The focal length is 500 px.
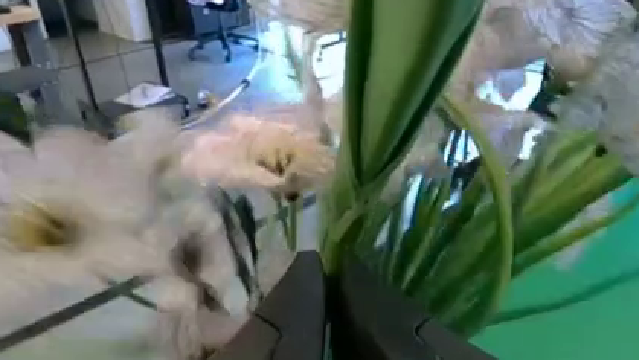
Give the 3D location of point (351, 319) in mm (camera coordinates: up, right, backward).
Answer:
(-22, 5, -80)

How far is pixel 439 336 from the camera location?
6.9 cm

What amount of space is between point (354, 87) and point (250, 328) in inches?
2.00

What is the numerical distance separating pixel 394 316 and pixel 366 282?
0.046ft

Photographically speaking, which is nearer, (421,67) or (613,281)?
(421,67)

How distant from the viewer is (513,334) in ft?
1.43

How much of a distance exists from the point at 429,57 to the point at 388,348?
52 millimetres

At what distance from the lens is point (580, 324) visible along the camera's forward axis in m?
0.44

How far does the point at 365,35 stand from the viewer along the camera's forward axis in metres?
0.09

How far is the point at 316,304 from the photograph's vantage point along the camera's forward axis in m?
0.08

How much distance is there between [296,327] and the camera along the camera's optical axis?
0.229 ft

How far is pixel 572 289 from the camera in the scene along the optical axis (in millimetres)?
481

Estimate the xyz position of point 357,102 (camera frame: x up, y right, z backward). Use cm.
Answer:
(1.5, 0.7, -9.8)

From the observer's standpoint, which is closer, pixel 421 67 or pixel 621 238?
pixel 421 67

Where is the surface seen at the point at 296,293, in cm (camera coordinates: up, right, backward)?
(-1.9, -0.4, -8.2)

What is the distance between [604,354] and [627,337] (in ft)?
0.11

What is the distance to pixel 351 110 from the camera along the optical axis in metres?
0.10

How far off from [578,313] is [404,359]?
18.09 inches

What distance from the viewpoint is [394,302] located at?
8.0 centimetres
